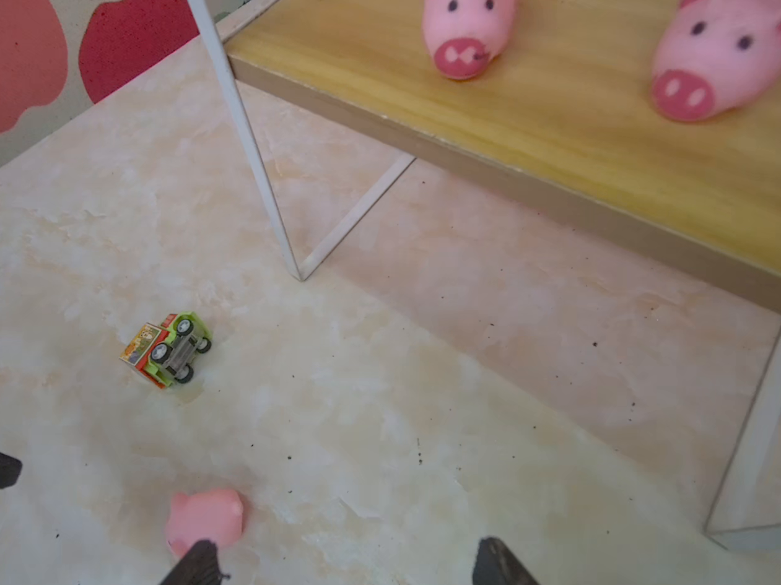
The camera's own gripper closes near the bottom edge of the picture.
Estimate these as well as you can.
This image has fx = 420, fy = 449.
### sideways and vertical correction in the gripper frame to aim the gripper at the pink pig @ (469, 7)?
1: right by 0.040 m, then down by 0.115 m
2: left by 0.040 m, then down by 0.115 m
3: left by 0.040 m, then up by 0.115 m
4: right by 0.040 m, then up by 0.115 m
4

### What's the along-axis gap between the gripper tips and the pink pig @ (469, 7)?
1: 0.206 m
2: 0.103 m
2

